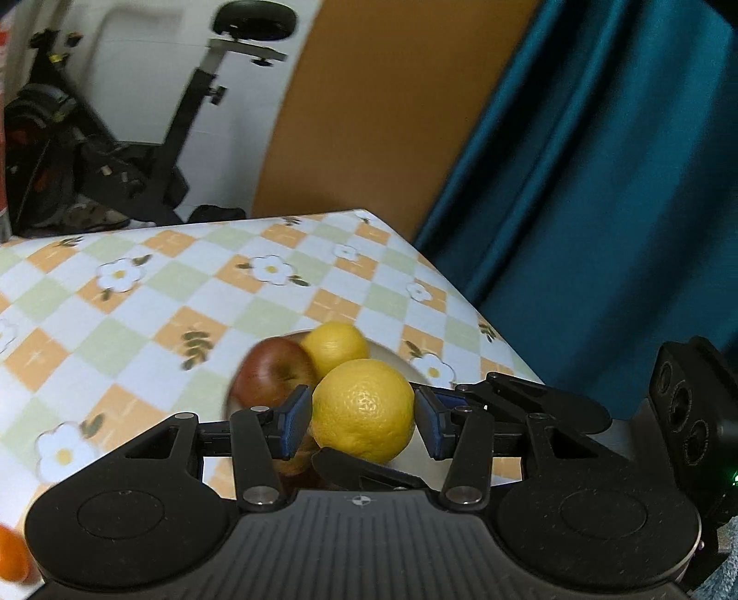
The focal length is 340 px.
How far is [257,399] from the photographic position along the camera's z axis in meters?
0.221

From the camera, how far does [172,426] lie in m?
0.085

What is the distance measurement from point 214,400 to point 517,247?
0.509 meters

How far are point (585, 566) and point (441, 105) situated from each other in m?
0.603

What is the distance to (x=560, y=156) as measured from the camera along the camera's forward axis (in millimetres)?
444

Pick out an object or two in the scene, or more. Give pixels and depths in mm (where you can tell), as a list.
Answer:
- teal curtain (599, 207): 379 mm
- yellow lemon (365, 408): 153 mm
- red apple (271, 369): 228 mm
- checkered floral tablecloth (161, 295): 309 mm
- white plate (406, 364)

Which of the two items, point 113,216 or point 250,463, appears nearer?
point 250,463

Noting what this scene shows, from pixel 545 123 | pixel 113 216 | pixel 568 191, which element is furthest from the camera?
pixel 113 216

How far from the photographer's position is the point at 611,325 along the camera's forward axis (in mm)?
393

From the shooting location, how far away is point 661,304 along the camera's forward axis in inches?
13.04

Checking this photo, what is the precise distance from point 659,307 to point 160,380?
0.570 metres

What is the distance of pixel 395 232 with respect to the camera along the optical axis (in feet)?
2.184

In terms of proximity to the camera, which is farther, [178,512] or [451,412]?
[451,412]

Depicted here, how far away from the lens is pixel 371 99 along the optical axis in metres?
0.479

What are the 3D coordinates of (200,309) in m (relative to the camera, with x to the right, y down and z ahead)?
(-0.162, -0.002, 0.317)

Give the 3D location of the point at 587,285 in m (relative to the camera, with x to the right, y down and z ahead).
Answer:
(0.315, -0.036, 0.413)

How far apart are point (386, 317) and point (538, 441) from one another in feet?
1.110

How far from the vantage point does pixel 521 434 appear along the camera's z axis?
91 mm
